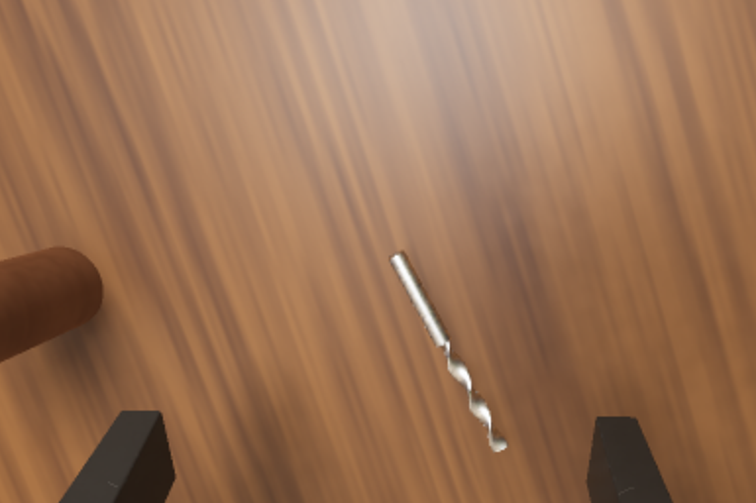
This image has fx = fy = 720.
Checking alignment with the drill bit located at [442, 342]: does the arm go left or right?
Right.
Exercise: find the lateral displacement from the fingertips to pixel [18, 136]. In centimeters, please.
Left: 9.2 cm.
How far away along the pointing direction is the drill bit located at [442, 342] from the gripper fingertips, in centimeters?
~4.4 cm.
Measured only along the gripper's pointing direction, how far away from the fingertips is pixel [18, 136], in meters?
~0.072 m.
